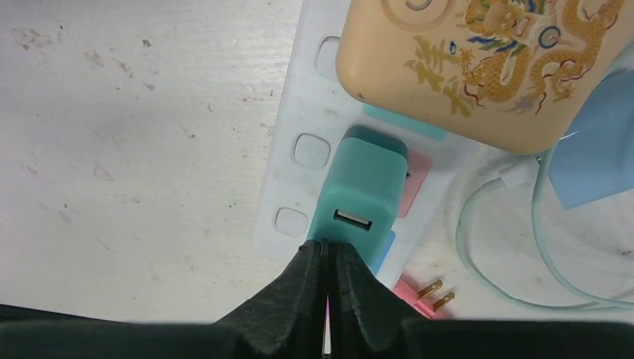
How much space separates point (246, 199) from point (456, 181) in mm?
116

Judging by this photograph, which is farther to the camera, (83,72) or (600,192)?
(83,72)

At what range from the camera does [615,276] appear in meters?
0.21

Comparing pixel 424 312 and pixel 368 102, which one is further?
pixel 424 312

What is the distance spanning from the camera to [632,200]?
0.19 metres

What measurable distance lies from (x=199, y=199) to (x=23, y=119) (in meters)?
0.11

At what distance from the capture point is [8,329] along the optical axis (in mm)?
34

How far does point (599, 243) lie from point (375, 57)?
7.02 inches

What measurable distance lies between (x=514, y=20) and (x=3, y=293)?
0.44m

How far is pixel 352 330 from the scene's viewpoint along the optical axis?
7.0 cm

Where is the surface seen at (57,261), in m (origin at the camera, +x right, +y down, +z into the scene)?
(-0.195, 0.062, 0.328)

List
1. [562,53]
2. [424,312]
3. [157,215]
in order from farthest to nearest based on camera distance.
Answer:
[157,215]
[424,312]
[562,53]

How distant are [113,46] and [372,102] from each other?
16.6 cm

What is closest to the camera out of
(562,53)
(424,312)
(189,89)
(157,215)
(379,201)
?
(562,53)

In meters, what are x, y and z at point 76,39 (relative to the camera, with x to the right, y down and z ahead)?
(-0.118, -0.069, 0.218)

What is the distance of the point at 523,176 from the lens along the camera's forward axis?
18.1 centimetres

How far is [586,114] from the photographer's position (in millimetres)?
155

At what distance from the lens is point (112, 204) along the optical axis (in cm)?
27.8

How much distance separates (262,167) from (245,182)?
1.6 cm

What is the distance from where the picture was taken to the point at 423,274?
245 mm

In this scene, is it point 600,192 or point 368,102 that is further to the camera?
point 600,192

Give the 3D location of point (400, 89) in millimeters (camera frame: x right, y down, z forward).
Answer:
(19, -20, 97)

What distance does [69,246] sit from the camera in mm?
314
